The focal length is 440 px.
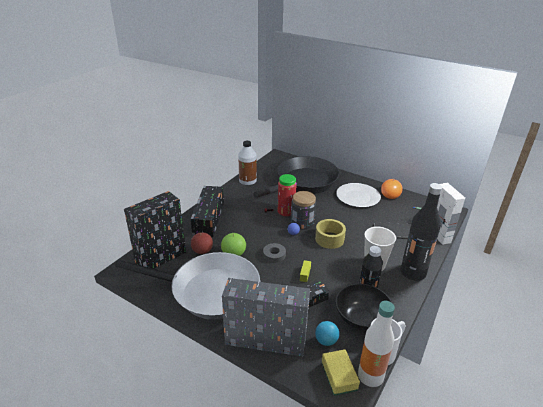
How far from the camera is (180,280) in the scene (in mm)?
1232

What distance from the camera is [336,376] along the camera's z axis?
98.1 centimetres

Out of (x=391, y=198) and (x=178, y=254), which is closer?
(x=178, y=254)

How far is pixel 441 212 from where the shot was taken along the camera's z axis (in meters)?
1.400

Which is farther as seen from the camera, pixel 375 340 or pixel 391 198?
pixel 391 198

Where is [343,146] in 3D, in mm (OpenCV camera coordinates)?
(286, -226, 1757)

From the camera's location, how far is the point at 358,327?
1089 mm

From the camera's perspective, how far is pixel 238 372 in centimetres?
204.8

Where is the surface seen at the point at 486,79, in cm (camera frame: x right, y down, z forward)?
(66.3, -38.2, 136.0)

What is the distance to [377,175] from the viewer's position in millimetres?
1734

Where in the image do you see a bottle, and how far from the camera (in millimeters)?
[377,347], 923 millimeters

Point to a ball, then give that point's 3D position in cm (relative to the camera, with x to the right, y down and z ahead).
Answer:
(327,333), at (13.4, 31.2, 105.7)

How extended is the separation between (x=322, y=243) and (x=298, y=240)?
0.263 feet

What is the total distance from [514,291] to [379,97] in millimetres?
1624

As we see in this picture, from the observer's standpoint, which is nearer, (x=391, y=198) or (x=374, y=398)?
(x=374, y=398)

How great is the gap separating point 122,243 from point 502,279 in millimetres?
2327

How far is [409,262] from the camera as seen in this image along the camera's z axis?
1.261 m

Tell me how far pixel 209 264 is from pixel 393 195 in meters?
0.726

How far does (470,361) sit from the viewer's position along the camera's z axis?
83.32 inches
